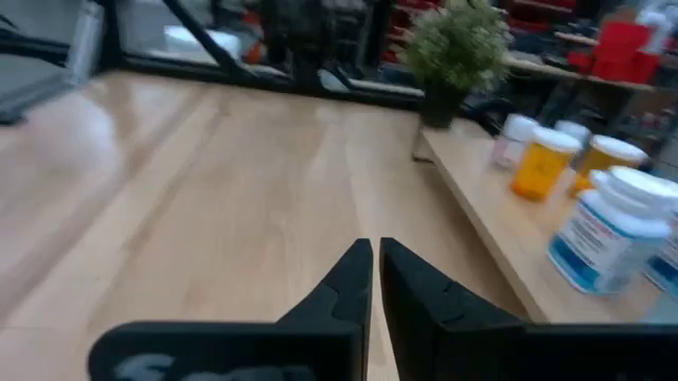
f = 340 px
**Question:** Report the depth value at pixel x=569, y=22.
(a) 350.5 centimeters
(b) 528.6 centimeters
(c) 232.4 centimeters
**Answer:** a

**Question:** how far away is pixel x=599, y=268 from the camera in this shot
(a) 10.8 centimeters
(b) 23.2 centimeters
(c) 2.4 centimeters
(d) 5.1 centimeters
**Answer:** b

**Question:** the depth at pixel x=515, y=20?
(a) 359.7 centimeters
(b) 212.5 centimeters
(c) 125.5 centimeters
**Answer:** a

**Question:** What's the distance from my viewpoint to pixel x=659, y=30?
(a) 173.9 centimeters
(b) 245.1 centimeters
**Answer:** b

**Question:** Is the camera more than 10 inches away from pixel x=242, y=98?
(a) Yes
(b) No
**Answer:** a

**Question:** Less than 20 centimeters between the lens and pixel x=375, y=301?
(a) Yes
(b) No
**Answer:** b

